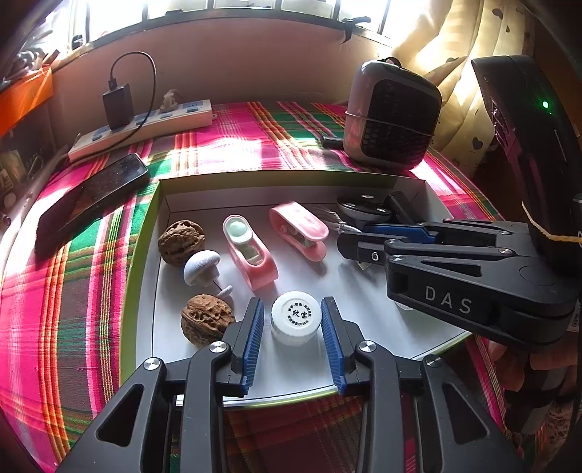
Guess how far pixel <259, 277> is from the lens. Roughly 13 centimetres.
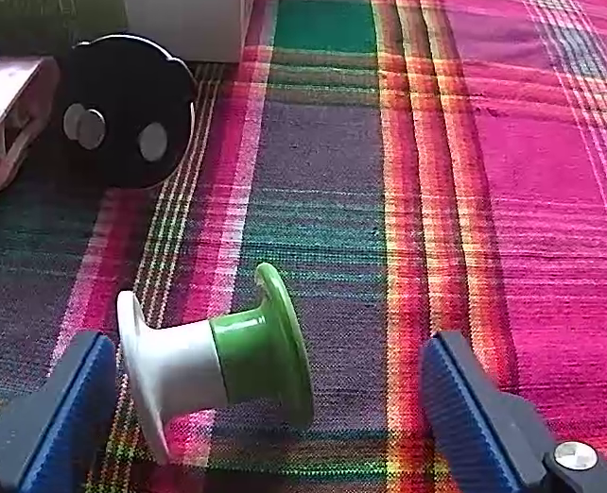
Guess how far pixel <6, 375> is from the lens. Roughly 12 centimetres.
